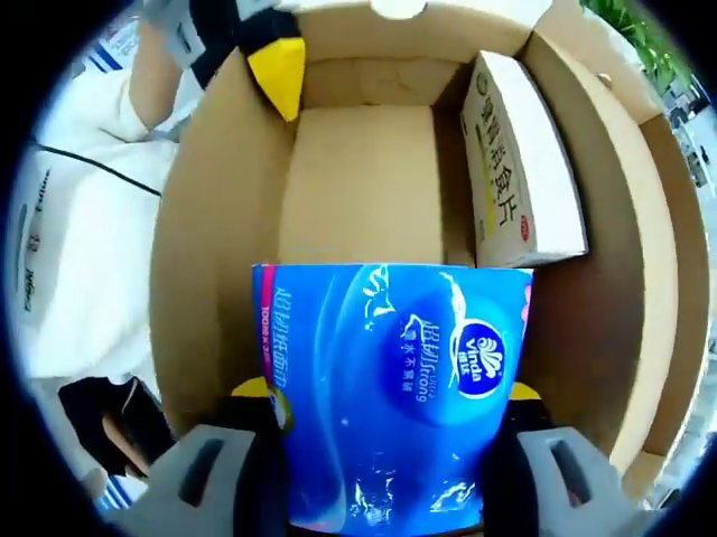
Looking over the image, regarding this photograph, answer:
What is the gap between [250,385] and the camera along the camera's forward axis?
81 mm

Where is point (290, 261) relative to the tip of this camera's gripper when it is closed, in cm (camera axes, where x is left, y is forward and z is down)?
(6.3, 0.7, -6.2)

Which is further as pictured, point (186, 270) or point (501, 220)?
point (501, 220)

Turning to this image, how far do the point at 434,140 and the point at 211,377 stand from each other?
0.606 feet

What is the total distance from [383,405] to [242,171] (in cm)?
11.3

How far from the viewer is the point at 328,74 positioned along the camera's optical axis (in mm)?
109

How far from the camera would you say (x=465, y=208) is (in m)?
0.14

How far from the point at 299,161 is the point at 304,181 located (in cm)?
1.7

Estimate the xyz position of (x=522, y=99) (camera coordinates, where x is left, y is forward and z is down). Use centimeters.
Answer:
(-7.0, 7.4, -8.4)

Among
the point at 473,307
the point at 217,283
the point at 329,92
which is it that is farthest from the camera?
the point at 329,92

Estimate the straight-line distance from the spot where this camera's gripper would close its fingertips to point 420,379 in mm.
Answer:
75

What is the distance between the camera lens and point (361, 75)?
0.11 metres

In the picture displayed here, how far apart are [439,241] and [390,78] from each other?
0.11 m

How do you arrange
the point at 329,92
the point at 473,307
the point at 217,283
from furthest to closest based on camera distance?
the point at 329,92 > the point at 217,283 > the point at 473,307

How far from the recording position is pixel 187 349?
6.1 centimetres

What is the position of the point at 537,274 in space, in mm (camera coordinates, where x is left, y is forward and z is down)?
(-80, 99, 1)

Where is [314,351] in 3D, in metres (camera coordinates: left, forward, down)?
(0.017, 0.061, 0.022)

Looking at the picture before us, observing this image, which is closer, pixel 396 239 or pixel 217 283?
pixel 217 283

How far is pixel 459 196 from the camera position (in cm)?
13.6

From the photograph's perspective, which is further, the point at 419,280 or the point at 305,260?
the point at 305,260

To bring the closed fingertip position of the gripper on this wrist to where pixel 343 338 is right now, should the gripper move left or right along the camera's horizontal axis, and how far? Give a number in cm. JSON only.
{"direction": "left", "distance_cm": 2.0}

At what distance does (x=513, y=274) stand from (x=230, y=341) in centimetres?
11.6

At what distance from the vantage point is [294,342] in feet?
0.20

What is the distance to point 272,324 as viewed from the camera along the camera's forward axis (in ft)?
0.21

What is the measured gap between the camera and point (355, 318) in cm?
6.2

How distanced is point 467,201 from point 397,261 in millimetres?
59
